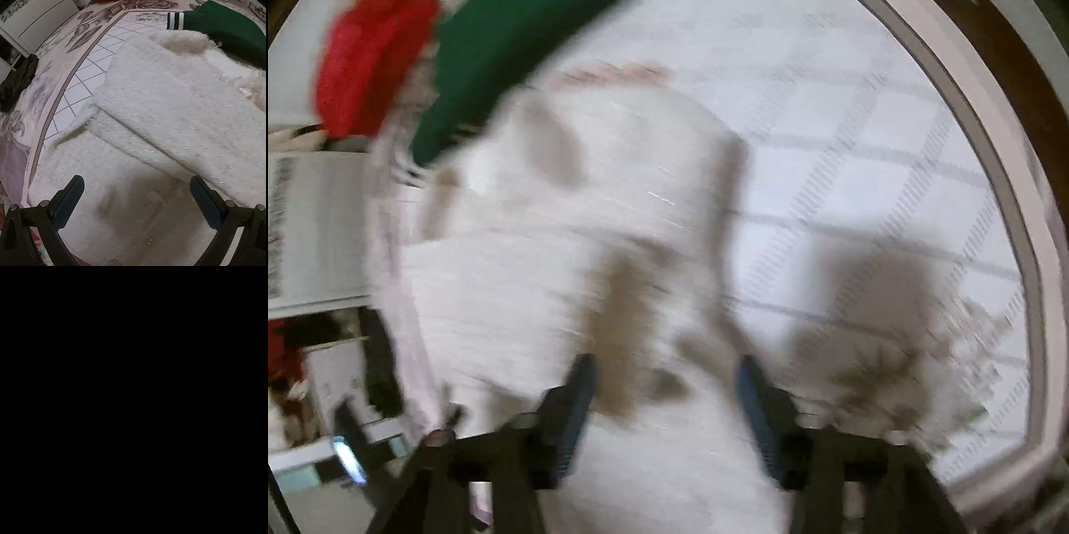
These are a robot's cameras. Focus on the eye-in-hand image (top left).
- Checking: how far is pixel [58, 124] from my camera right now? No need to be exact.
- approximately 27cm
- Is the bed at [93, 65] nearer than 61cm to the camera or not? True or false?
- true
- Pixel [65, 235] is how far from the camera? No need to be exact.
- approximately 18cm
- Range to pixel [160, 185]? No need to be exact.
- approximately 18cm
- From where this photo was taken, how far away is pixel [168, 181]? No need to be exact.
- approximately 18cm
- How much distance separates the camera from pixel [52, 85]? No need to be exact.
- approximately 33cm
